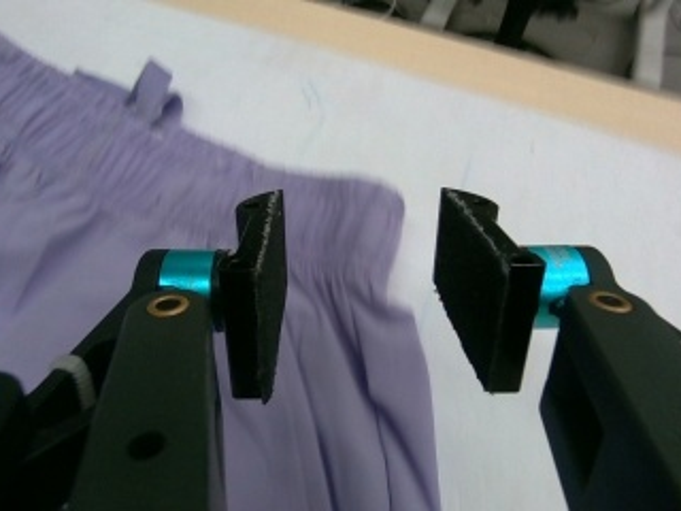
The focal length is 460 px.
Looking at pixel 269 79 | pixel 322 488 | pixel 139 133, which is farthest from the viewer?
pixel 269 79

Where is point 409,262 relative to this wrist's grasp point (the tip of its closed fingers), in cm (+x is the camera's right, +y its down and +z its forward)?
(2.2, -0.4, 6.8)

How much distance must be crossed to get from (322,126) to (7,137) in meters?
0.138

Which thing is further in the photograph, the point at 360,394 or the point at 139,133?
the point at 139,133

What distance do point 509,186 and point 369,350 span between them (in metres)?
0.103

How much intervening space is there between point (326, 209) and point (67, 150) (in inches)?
4.62

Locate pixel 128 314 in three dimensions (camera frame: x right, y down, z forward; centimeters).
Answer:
(-3.4, 0.9, 7.3)

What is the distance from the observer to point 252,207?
0.344 feet

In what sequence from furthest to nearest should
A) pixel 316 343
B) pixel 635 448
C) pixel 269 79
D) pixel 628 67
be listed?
1. pixel 628 67
2. pixel 269 79
3. pixel 316 343
4. pixel 635 448

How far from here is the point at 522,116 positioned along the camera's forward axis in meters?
0.233

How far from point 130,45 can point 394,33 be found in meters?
0.146

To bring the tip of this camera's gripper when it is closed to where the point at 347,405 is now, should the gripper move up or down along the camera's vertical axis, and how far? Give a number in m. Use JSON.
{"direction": "down", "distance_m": 0.042}

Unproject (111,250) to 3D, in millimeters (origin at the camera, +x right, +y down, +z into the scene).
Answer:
(-87, -2, 173)

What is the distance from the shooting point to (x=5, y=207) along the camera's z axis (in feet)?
0.590

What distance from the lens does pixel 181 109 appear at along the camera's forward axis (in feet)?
0.711

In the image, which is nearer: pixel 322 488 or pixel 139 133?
pixel 322 488

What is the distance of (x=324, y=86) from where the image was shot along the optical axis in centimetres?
23.5

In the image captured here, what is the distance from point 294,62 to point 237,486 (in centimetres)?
20.2

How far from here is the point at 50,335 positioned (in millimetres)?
151

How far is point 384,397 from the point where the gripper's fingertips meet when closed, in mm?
55

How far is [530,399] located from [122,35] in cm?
26.5

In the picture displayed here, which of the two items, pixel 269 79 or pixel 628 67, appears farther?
pixel 628 67

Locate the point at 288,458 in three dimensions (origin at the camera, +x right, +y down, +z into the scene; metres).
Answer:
(-0.016, 0.062, 0.140)

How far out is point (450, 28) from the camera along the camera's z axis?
1.306 metres

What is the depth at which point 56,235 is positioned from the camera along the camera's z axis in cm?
17.6

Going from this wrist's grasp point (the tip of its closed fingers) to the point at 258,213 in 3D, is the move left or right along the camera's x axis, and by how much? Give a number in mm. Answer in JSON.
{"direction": "left", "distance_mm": 23}

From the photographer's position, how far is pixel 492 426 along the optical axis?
150 mm
